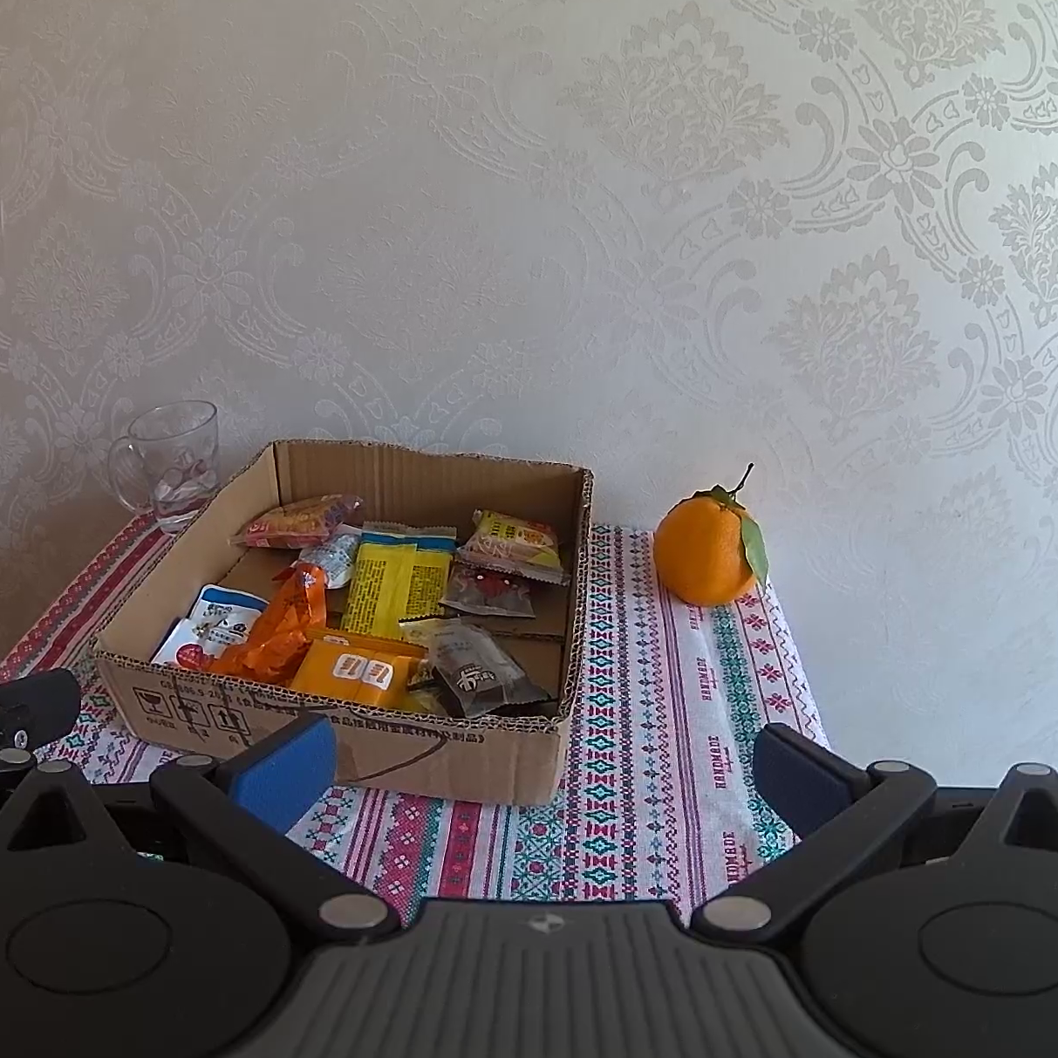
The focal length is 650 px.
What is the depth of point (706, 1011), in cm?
4.5
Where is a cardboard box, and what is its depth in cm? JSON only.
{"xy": [493, 756], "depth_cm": 28.2}
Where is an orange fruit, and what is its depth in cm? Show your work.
Location: (711, 559)
Edges: (699, 491), (717, 605)
Span in the image = sqrt((717 - 699)^2 + (605 - 491)^2) = 115 px
Actual span ≈ 8.4 cm
Distance = focal length * actual span / span in the image = 650 * 8.4 / 115 = 47.5 cm
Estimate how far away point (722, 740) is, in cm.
37.1
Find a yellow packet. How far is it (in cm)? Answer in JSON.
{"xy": [382, 578], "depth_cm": 41.2}
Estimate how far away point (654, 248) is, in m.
0.427
